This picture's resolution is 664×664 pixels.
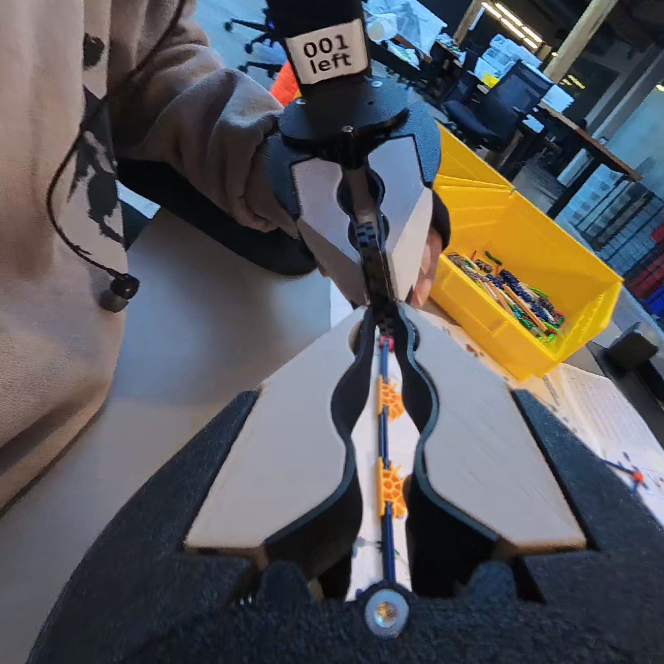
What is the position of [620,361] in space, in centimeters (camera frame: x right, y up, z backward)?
(45.7, -4.6, -57.5)

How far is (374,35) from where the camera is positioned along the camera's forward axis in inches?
88.91

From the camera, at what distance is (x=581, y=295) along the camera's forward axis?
57.7 cm

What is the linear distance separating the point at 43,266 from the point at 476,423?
20.3 centimetres

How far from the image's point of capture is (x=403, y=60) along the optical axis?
2335mm

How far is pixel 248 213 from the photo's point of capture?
1.139 feet

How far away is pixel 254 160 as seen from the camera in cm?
32.2

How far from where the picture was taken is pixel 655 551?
5.4 centimetres

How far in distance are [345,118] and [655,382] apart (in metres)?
0.640

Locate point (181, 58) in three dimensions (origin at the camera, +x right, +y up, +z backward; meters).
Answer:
(-0.107, 0.206, -0.339)

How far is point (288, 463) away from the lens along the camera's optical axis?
0.078 metres

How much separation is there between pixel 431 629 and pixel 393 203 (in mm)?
165

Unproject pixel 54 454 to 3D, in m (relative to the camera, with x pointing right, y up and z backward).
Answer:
(-0.114, -0.053, -0.192)

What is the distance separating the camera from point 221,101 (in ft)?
1.083

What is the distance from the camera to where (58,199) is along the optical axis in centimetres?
21.6
